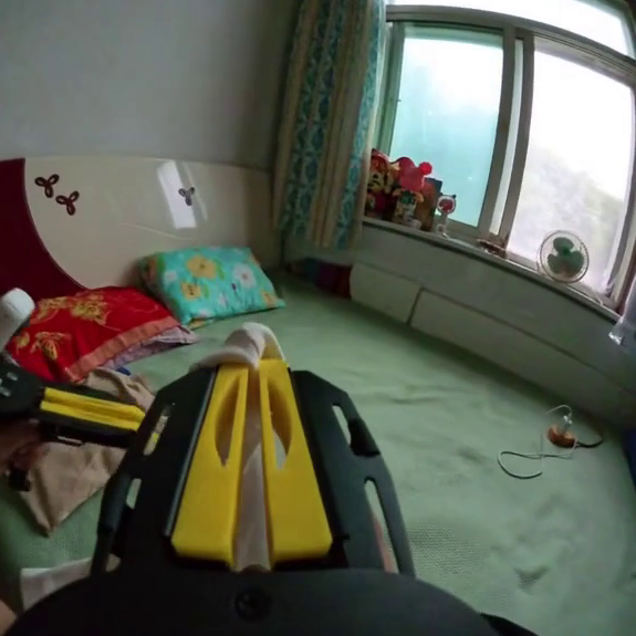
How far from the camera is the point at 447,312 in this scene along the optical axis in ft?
4.789

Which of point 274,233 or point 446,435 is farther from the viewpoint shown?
point 274,233

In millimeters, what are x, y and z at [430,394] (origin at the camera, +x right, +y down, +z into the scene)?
(385, 242, 997)

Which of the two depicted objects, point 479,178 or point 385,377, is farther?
point 479,178

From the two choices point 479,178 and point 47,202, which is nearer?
point 47,202

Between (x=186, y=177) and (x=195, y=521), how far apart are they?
1459 millimetres

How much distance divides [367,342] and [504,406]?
23.09 inches

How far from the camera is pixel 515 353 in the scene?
1.308m

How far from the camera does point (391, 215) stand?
1.593 m

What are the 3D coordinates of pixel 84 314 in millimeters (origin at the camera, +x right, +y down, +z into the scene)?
(-687, -35, 757)

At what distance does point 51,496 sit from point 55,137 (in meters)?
1.115

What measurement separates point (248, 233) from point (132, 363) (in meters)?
1.024

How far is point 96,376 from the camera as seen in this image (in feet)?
1.862

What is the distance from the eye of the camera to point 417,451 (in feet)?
2.340

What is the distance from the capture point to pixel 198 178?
1.287 meters

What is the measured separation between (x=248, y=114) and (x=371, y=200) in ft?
2.546

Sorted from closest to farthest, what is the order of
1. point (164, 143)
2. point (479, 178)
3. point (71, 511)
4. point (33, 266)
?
1. point (71, 511)
2. point (33, 266)
3. point (164, 143)
4. point (479, 178)

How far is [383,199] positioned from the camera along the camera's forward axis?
1.596m

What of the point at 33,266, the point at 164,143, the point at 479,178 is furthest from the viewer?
the point at 479,178

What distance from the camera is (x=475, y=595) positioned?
1.191 ft

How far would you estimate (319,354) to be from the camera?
1071mm

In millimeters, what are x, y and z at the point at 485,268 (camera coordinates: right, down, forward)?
(763, -244, 1334)

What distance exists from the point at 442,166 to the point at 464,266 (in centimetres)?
63.1
